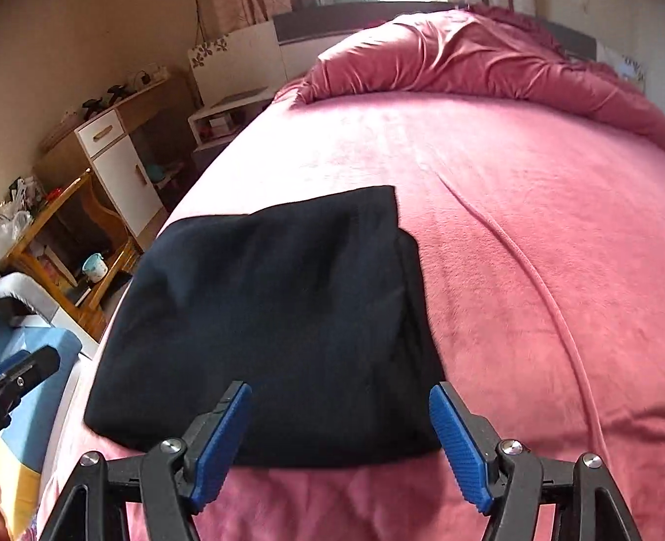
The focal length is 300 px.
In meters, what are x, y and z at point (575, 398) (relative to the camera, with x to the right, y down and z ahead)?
(0.186, 0.092, 0.159)

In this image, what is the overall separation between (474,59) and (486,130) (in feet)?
1.575

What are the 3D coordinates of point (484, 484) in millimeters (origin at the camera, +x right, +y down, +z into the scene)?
(40, 55, 57)

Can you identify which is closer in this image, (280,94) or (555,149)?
(555,149)

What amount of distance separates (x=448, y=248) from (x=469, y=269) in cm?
3.4

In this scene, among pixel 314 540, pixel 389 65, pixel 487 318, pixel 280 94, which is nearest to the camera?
pixel 314 540

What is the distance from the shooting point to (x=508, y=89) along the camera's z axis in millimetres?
742

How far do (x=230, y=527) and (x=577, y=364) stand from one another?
293mm

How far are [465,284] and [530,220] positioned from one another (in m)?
0.144

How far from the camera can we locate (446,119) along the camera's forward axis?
583 mm

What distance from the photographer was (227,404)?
0.095m

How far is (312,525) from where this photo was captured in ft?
0.460

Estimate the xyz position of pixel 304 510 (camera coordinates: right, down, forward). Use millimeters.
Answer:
(-20, 152, 148)

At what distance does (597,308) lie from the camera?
20.4cm

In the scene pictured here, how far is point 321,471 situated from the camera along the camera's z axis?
6.37 inches

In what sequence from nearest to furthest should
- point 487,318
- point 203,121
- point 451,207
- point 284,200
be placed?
point 487,318
point 451,207
point 284,200
point 203,121

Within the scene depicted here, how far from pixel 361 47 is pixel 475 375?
1011mm

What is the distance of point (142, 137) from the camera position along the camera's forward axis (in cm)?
154.5

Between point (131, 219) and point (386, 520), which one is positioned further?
point (131, 219)

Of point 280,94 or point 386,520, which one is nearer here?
point 386,520

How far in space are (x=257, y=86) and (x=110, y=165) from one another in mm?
931

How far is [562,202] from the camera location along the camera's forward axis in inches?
12.66

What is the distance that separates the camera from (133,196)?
3.941ft
